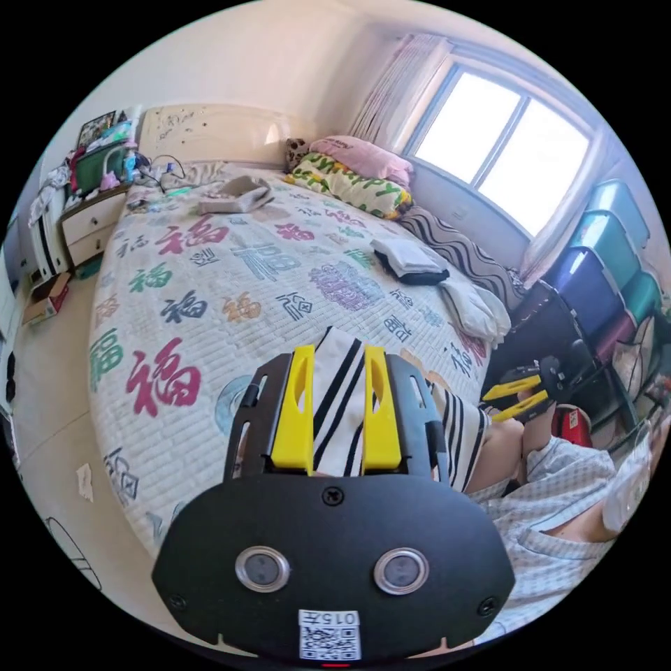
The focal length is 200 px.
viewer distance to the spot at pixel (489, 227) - 1160 millimeters
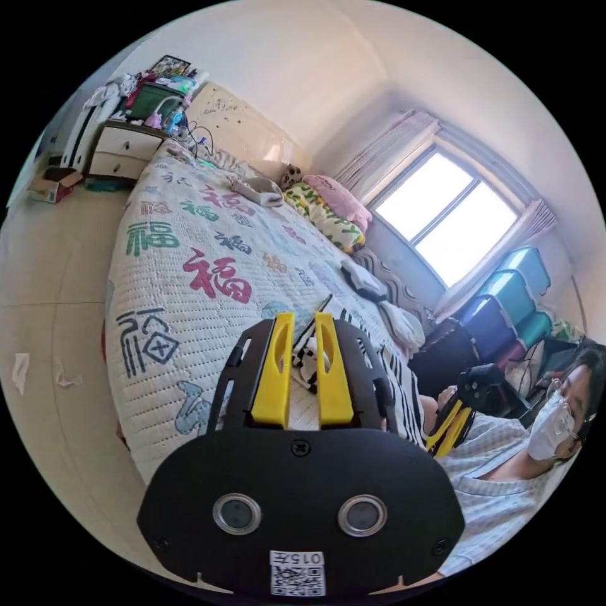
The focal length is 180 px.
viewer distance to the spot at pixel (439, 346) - 1084 millimeters
